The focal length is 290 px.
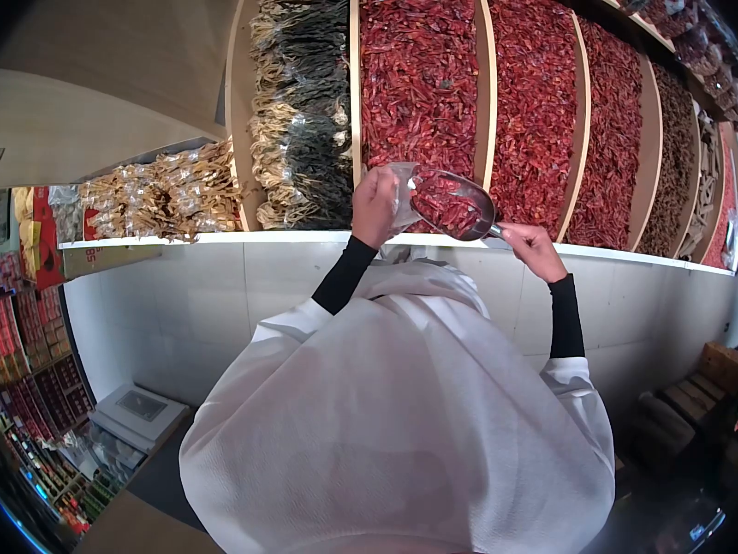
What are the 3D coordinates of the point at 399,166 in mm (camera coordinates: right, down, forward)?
(47, -172, 420)

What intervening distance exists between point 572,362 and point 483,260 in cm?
121.4

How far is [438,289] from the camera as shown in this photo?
525 mm

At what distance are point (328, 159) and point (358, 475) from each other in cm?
58.8

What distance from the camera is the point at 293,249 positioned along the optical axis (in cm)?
169.2

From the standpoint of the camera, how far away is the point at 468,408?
218mm

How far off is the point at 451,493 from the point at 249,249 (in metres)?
1.613

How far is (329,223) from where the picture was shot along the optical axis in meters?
0.685

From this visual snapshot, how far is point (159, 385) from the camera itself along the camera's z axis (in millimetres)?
1833

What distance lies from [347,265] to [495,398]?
0.268 metres

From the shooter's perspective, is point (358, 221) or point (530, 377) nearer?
point (530, 377)

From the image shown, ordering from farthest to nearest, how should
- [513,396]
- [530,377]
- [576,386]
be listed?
[576,386], [530,377], [513,396]

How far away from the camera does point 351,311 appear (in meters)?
0.397

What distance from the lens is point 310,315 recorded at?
0.407 metres

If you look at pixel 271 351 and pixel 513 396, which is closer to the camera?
pixel 513 396

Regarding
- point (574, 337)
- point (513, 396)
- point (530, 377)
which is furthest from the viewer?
point (574, 337)

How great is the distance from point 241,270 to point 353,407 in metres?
1.545

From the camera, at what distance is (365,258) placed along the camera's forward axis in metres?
0.420

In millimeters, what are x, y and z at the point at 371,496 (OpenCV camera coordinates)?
(1, 149, 151)

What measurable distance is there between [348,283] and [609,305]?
227.0 centimetres

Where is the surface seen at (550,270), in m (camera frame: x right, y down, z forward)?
(0.279, -0.009, 0.373)

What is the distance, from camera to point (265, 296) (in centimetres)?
169.5
